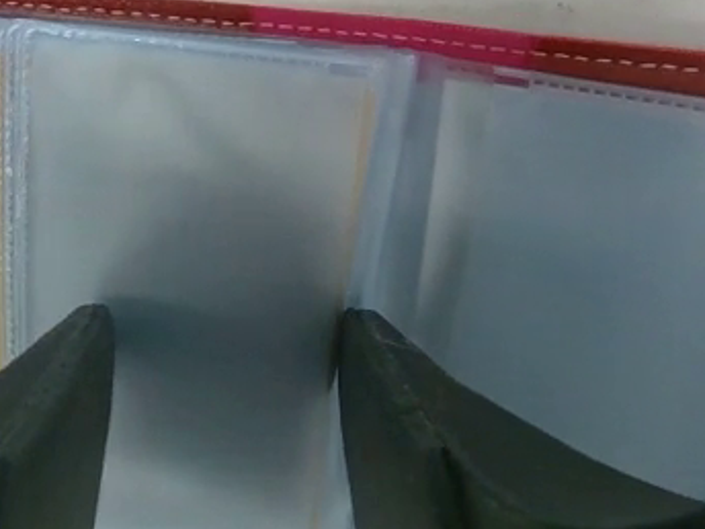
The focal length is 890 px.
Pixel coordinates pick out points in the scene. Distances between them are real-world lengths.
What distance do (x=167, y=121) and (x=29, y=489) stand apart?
0.068 metres

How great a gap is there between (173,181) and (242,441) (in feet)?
0.155

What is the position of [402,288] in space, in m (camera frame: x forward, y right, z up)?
(0.149, 0.008, -0.004)

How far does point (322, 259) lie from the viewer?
141mm

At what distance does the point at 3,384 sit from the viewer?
3.95 inches

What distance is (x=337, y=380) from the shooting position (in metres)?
0.150

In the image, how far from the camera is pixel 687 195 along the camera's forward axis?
0.141 metres

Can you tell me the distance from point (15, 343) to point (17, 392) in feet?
0.182

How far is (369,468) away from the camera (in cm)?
10.2

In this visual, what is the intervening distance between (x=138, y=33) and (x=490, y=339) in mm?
75

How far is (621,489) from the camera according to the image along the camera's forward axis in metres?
0.079

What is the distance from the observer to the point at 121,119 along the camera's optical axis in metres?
0.134

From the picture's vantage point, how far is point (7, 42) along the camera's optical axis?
0.131m

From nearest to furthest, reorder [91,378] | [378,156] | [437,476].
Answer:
[437,476], [91,378], [378,156]

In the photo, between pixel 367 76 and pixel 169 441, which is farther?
pixel 169 441

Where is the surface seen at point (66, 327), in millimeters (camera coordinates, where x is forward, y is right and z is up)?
(126, -42, -9)

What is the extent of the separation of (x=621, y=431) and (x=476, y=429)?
70 millimetres

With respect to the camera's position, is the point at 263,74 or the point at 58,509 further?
the point at 263,74

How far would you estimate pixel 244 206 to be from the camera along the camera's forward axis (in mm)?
138

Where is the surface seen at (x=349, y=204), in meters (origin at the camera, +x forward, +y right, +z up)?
(0.137, -0.001, 0.009)

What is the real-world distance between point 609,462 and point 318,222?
0.214 feet

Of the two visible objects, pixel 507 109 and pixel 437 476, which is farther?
pixel 507 109

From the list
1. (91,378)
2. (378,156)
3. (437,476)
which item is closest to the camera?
(437,476)
